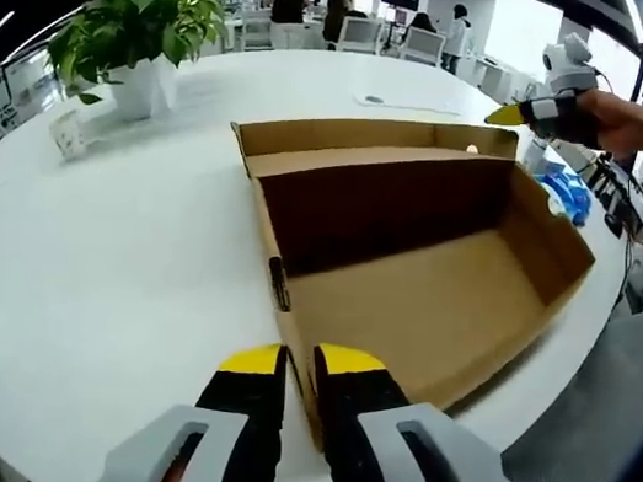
(1) What depth would a depth sensor at the camera report for pixel <284, 46>? Roughly is fine. Don't use digits.
Solution: eighty-seven inches
(2) How far away from the viewer does pixel <333, 236> sit? Roughly is fine. Don't use digits.
Solution: eight inches
(3) Tell me which of pixel <432, 269> and pixel <336, 12> is more distant from the lens.
Solution: pixel <336, 12>
(4) Tell me how far into the scene pixel <426, 192> sits, measured from the camera. Roughly is fine. Don't use digits.
Solution: eight inches
